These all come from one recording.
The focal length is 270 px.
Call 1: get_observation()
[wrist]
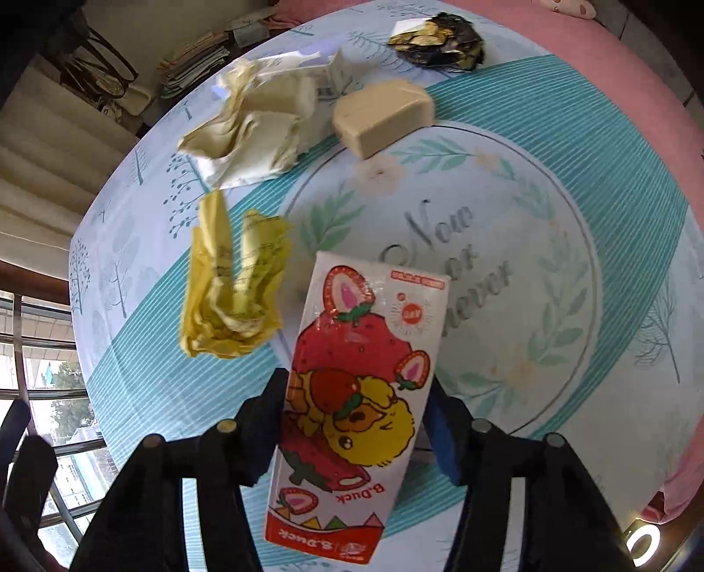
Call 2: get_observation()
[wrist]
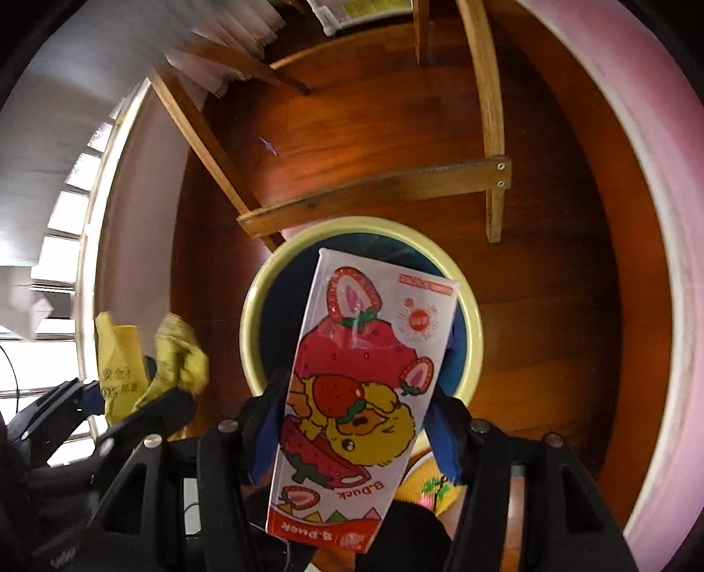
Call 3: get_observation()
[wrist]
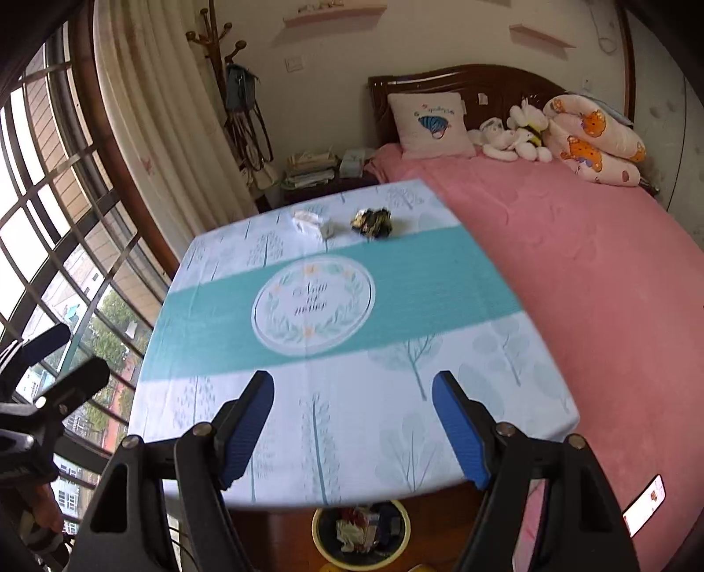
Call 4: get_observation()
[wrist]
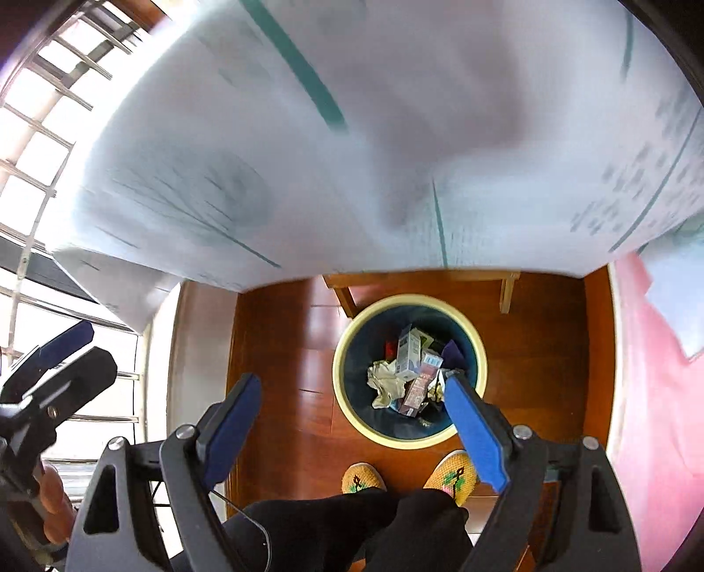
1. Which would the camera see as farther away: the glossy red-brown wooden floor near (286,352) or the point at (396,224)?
The glossy red-brown wooden floor near (286,352) is the more distant one.
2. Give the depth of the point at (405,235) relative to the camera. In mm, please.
Roughly 136 millimetres from the viewpoint.
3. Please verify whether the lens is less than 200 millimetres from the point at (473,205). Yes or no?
Yes
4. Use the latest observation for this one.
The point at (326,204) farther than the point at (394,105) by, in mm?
Just about 53 millimetres.
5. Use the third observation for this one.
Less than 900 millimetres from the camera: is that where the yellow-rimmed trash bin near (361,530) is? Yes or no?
Yes
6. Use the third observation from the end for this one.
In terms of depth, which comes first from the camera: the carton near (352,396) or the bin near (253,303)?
The nearer one is the carton.
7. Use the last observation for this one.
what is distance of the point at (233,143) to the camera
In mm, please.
It's about 73 millimetres away.
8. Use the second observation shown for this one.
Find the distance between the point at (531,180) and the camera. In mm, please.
About 396 millimetres from the camera.
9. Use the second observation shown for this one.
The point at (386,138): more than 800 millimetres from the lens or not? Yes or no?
No
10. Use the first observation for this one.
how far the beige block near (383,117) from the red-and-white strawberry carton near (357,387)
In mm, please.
roughly 143 millimetres
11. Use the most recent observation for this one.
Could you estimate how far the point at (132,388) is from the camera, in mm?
The point at (132,388) sits about 500 millimetres away.
